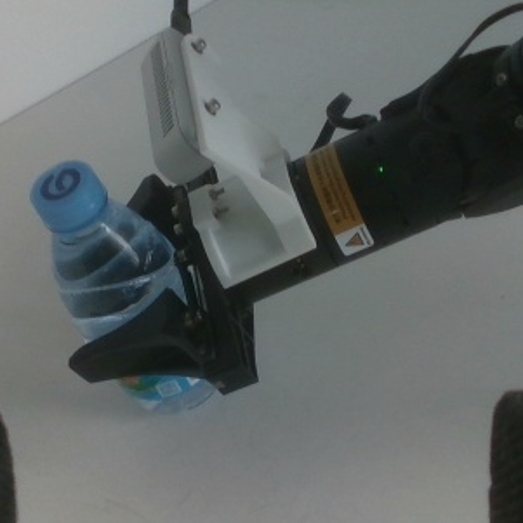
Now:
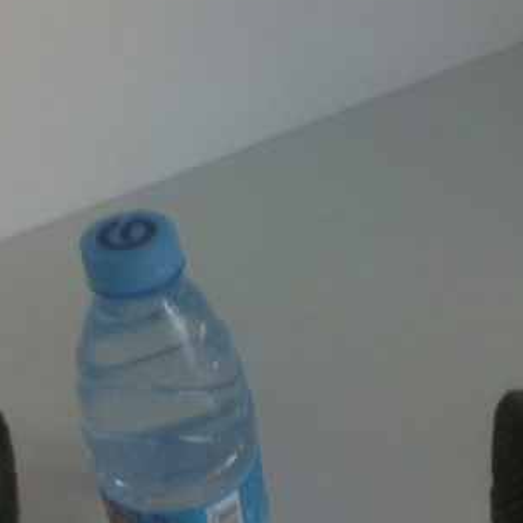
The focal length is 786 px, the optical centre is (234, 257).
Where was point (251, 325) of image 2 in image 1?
hidden
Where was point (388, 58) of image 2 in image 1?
out of view
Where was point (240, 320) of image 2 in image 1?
hidden
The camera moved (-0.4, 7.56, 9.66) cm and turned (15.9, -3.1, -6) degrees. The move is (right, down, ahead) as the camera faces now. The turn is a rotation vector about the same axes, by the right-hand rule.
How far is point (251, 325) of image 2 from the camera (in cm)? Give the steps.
In image 1: hidden, so can't triangulate
Depth ≈ 47.0 cm
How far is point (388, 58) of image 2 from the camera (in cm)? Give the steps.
In image 1: out of view, so can't triangulate
Depth ≈ 71.0 cm
